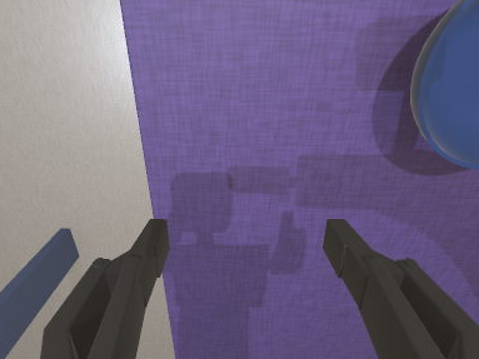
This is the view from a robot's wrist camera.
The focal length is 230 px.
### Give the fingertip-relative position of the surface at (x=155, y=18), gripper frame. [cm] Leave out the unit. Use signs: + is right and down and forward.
-6.5, -13.1, 7.4

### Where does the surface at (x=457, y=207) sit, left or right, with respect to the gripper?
right

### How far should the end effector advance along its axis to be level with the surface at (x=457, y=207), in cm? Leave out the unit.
8.6

